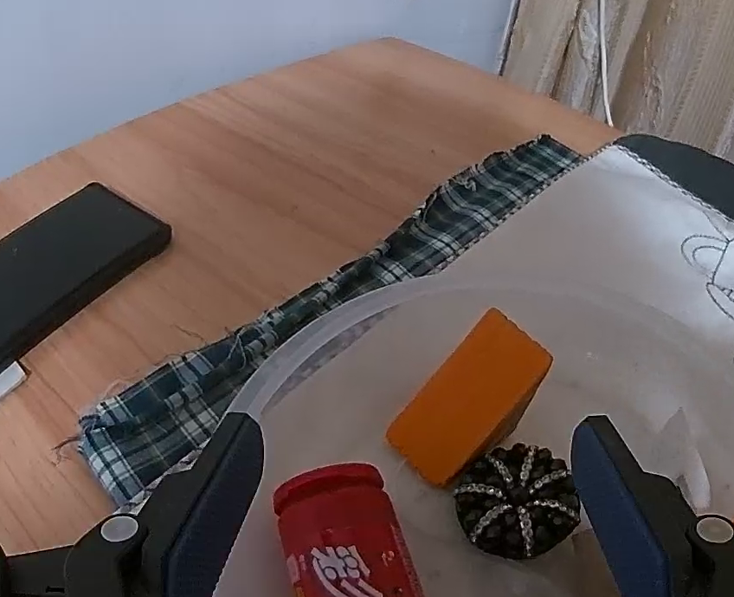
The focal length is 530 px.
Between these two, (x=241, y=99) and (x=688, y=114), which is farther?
(x=688, y=114)

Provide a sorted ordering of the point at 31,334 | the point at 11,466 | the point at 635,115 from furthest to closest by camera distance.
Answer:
the point at 635,115 > the point at 31,334 > the point at 11,466

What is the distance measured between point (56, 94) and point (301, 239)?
233 mm

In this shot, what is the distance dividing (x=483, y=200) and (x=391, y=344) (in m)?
0.128

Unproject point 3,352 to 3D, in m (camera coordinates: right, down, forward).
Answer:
(-0.157, 0.024, 0.190)

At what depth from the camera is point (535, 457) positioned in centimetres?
16.8

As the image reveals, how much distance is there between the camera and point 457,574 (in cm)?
15.3

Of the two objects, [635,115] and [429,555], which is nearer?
[429,555]

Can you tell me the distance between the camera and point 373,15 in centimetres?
52.2

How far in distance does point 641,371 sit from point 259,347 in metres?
0.170

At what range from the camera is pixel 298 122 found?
0.366m

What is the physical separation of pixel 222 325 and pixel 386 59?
365mm

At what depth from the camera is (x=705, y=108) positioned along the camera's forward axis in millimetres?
518

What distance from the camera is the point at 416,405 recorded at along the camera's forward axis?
184mm

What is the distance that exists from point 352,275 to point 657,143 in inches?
12.34

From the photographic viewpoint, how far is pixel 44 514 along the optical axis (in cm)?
15.3

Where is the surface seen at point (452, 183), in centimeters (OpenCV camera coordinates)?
(5.1, -6.9, 31.2)

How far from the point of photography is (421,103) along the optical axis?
410 mm

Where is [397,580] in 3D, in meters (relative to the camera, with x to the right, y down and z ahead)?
(0.007, 0.074, 0.126)

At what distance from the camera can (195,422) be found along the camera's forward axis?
0.184 metres

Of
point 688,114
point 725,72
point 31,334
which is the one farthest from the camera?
point 688,114

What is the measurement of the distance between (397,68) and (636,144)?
0.228 metres

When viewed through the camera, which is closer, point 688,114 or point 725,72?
point 725,72
